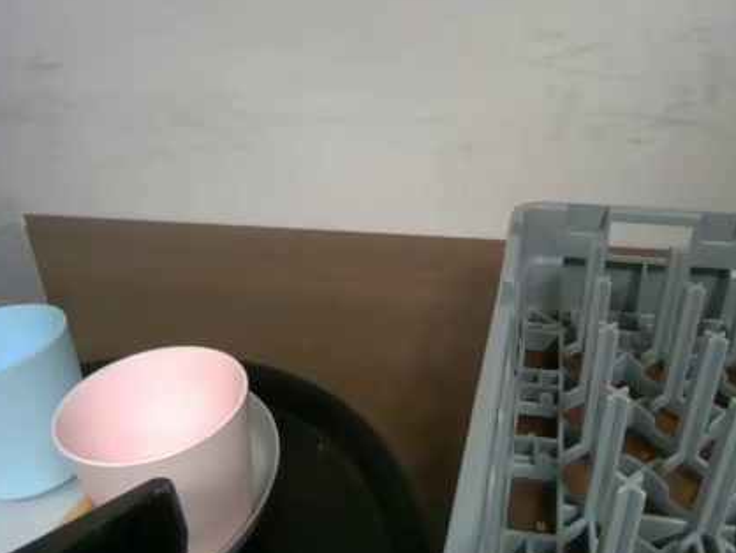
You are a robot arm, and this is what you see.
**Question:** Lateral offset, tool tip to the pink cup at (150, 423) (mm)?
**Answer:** Something like 148 mm left.

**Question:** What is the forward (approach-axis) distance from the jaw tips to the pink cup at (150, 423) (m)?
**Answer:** The pink cup at (150, 423) is 0.154 m ahead.

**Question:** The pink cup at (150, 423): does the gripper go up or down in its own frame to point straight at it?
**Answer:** It's down.

